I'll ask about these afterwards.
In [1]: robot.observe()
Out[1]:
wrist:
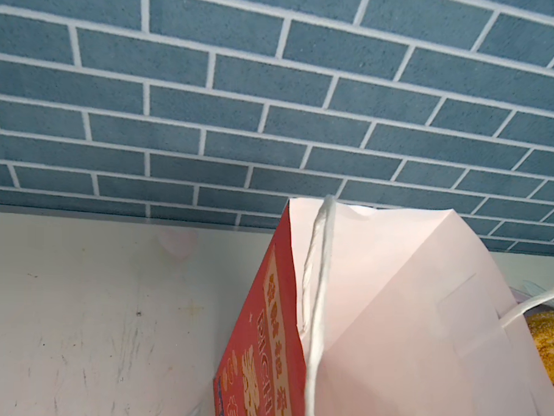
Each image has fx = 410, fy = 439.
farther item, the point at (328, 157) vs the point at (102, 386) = The point at (328, 157).
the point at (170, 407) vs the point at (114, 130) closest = The point at (170, 407).
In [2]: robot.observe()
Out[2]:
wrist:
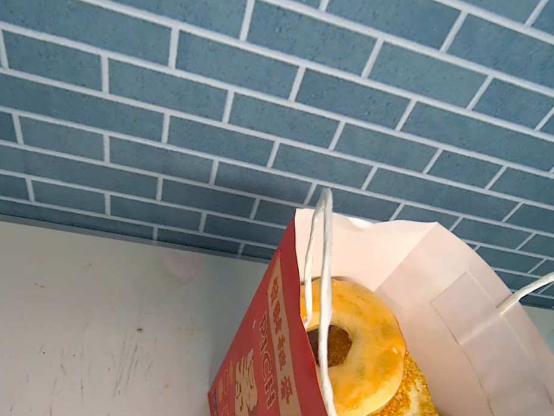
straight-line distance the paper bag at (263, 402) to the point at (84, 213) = 39.8cm.
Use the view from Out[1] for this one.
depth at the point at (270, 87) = 44.5cm.
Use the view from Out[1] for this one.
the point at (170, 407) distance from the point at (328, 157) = 32.5cm.
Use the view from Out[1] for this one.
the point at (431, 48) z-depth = 43.8cm.
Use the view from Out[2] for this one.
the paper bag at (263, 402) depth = 24.4cm.
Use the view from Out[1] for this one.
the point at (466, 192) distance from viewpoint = 59.9cm.
